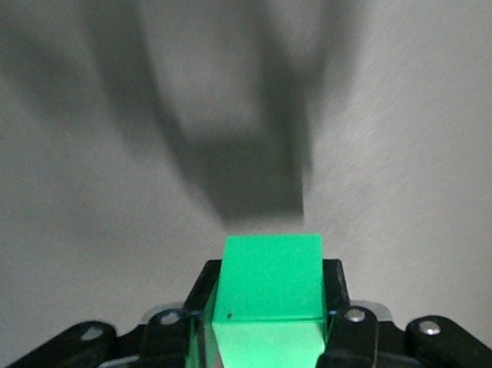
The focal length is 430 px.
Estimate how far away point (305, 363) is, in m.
0.137
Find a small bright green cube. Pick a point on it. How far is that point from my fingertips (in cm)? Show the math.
Where the fingertips would meet: at (274, 302), depth ≈ 16.4 cm
Small bright green cube: at (269, 323), depth ≈ 12.6 cm
Forward = object depth - fingertip depth = 12.6 - 16.4 = -3.8 cm
Right of the fingertips ≈ 0.1 cm
Down from the fingertips ≈ -0.8 cm
Straight-line distance = √(forward² + right² + down²) = √((-3.8)² + 0.1² + (-0.8)²) = 3.9 cm
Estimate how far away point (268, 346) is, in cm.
13.2
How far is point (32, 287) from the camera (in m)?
0.211
